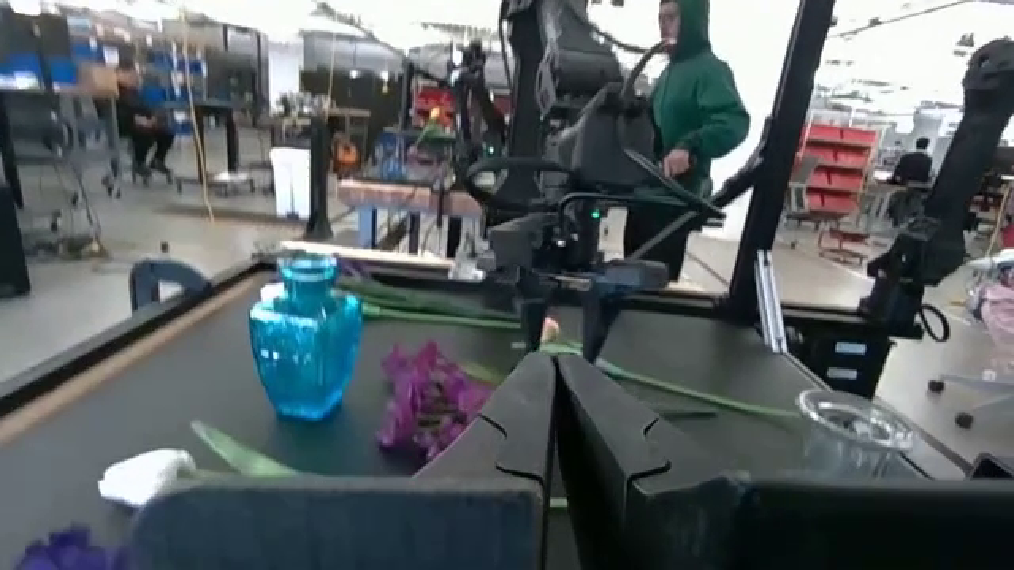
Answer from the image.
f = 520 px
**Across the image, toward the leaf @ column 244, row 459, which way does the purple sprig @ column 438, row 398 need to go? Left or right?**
left

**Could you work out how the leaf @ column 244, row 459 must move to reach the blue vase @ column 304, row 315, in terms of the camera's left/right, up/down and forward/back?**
right by 1.9 cm; up by 9.2 cm; forward by 5.3 cm

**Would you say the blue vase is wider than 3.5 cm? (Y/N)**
Y

